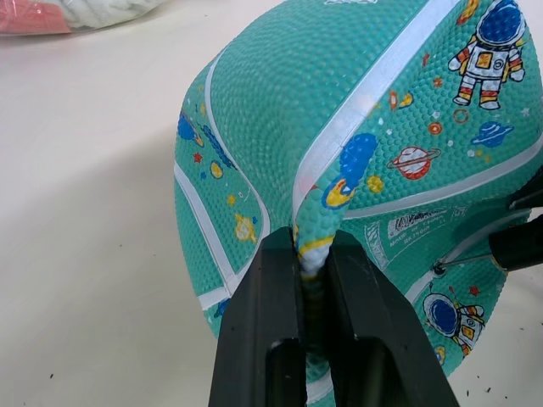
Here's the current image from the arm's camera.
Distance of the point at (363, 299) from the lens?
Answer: Estimated at 6.2 cm.
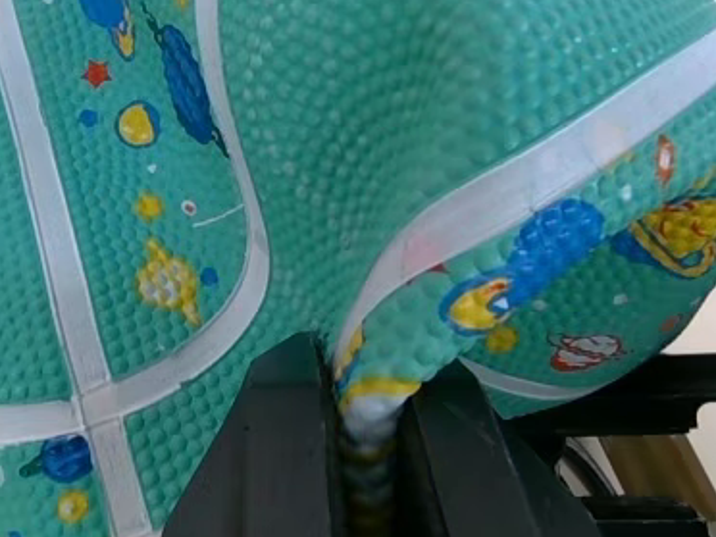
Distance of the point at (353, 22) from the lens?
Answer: Estimated at 8.7 cm.
